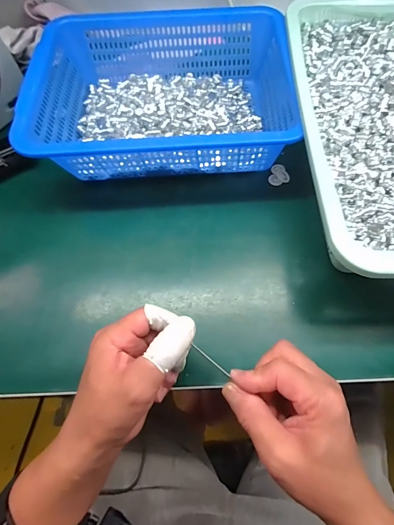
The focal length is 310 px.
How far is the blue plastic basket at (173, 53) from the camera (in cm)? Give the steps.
Opposite edges: (15, 108), (297, 93)
True size ≈ 40.0 cm
Apparent size = sqrt((297 - 15)^2 + (108 - 93)^2) = 282 px
Distance = focal length * true size / apparent size = 310 * 40.0 / 282 = 44.0 cm
